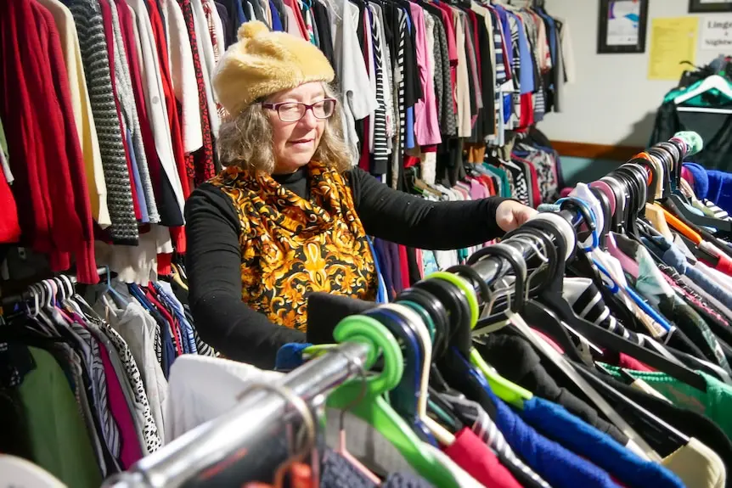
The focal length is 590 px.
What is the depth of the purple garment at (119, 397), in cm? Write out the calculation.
Edge pixels: (101, 339), (126, 469)
True size ~ 31.3 cm
Size in pixels = sqrt((126 - 101)**2 + (469 - 339)**2) = 132 px
Distance from the camera = focal length * true size / size in pixels = 590 * 31.3 / 132 = 139.9 cm
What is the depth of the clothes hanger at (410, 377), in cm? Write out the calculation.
Edge pixels: (388, 308), (425, 441)
True size ~ 11.5 cm
Size in pixels = sqrt((425 - 388)**2 + (441 - 308)**2) = 138 px
Distance from the camera = focal length * true size / size in pixels = 590 * 11.5 / 138 = 49.2 cm
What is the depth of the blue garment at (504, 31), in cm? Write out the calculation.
Edge pixels: (493, 4), (511, 67)
True size ~ 32.1 cm
Size in pixels = sqrt((511 - 493)**2 + (67 - 4)**2) = 66 px
Distance from the camera = focal length * true size / size in pixels = 590 * 32.1 / 66 = 287.0 cm
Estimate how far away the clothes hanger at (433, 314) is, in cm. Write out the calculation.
Edge pixels: (404, 290), (444, 350)
True size ~ 6.4 cm
Size in pixels = sqrt((444 - 404)**2 + (350 - 290)**2) = 72 px
Distance from the camera = focal length * true size / size in pixels = 590 * 6.4 / 72 = 52.4 cm
